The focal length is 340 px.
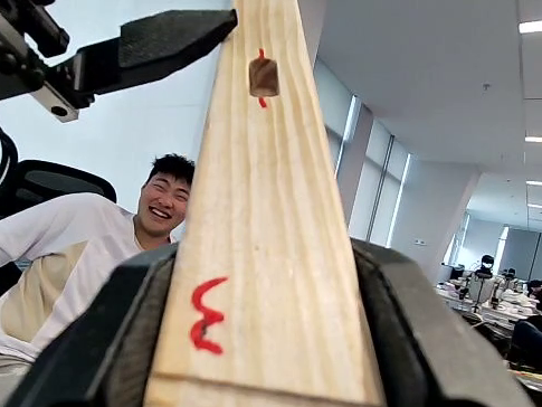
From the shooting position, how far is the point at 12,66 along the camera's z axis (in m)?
0.112

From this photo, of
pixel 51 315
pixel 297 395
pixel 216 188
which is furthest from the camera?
pixel 51 315

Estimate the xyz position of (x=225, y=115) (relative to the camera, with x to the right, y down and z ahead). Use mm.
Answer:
(-15, -28, 112)

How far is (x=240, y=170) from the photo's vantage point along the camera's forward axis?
3.86 inches

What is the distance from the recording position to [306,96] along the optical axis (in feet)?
0.394

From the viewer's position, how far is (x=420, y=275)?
7.1cm

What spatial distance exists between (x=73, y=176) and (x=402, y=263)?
4.078ft

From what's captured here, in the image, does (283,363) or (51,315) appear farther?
(51,315)

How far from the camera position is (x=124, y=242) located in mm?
946

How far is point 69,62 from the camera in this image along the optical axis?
5.80 inches

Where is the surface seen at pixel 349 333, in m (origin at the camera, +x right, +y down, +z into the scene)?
(0.016, 0.027, 0.068)

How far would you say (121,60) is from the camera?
14.4cm

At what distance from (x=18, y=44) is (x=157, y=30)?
5.2cm

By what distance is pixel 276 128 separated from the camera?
0.110 m

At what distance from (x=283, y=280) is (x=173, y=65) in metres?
0.107

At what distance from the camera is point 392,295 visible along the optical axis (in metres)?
0.066

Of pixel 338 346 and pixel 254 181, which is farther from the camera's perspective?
pixel 254 181

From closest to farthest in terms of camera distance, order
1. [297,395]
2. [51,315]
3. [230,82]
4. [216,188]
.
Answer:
[297,395] → [216,188] → [230,82] → [51,315]

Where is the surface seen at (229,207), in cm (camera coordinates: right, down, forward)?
(-1.1, 0.1, 9.0)

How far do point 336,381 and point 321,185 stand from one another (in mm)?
51

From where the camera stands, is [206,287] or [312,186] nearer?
[206,287]

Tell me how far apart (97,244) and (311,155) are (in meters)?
0.955
